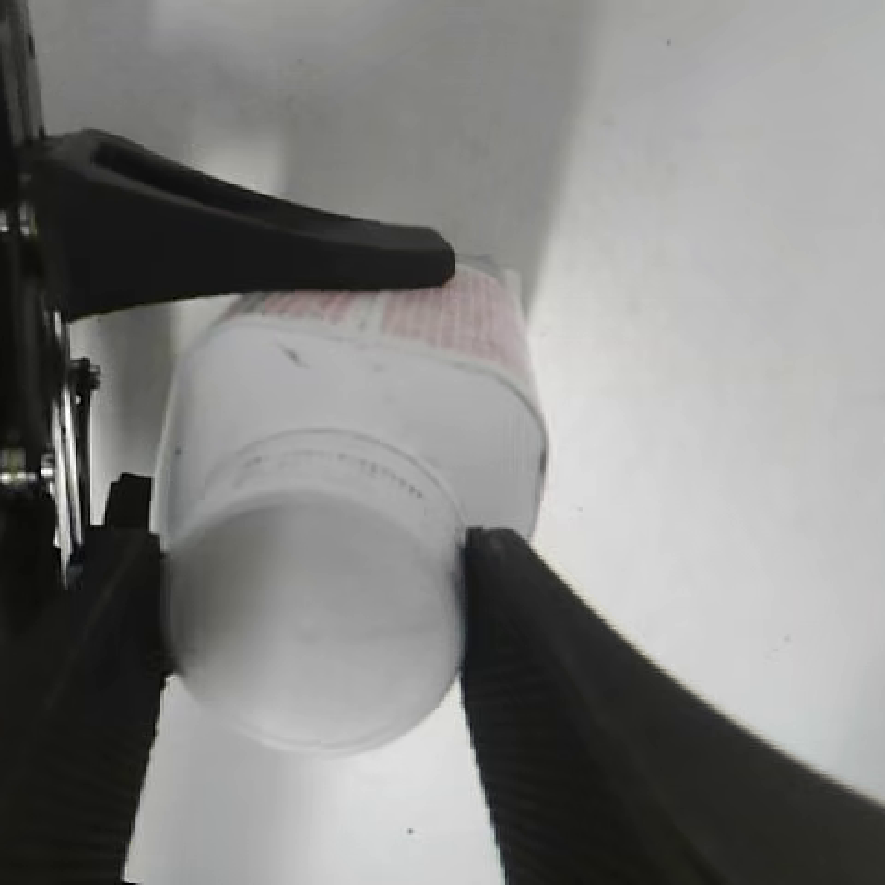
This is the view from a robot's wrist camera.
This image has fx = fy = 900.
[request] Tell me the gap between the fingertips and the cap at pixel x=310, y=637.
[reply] 0.015 m
